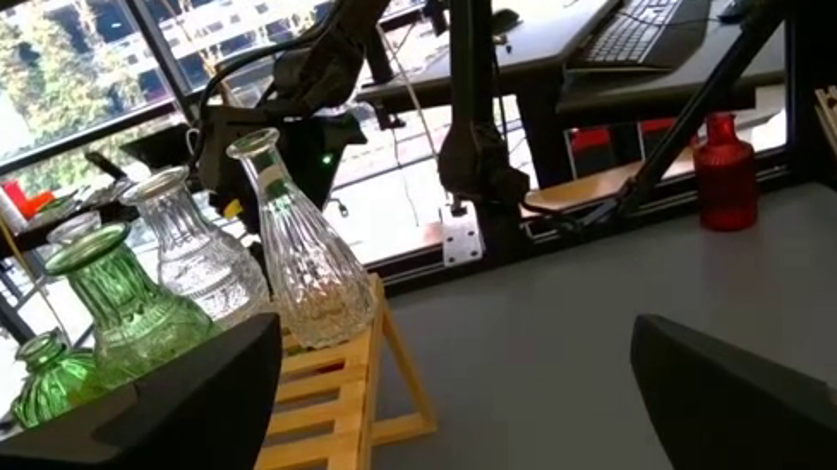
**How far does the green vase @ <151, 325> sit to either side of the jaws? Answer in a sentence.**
The left-right offset of the green vase @ <151, 325> with respect to the end effector is 15.4 centimeters left.

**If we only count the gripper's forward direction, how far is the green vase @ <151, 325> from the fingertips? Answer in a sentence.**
Along the gripper's pointing direction, the green vase @ <151, 325> lies ahead of the fingertips by 18.2 centimeters.

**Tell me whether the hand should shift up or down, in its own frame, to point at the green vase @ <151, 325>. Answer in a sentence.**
In the gripper frame, the vertical direction toward the green vase @ <151, 325> is down.

